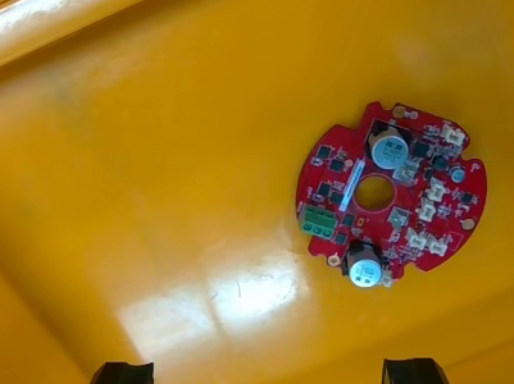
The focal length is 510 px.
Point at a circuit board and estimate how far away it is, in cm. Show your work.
Position in the image: (389, 195)
Edge pixels: (304, 165), (476, 224)
Span in pixels = sqrt((476 - 304)^2 + (224 - 165)^2) = 182 px
Physical span ≈ 9.0 cm
Distance = focal length * physical span / span in pixels = 510 * 9.0 / 182 = 25.2 cm
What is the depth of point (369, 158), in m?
0.235
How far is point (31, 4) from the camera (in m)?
0.143
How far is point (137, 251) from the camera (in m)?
0.253
